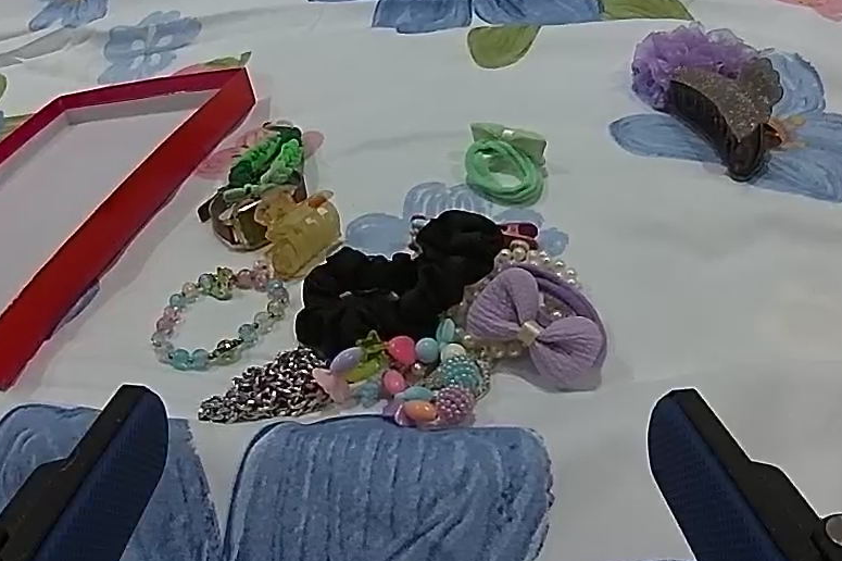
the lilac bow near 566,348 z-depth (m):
0.23
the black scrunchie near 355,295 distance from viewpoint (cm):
28
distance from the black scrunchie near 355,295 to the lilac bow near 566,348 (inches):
4
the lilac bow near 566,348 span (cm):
5
